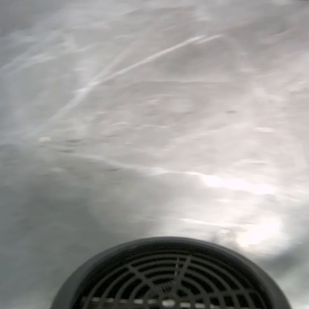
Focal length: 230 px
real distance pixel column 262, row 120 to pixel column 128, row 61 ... 4.2 inches
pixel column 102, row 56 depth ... 6.4 inches
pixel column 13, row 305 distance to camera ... 5.4 inches
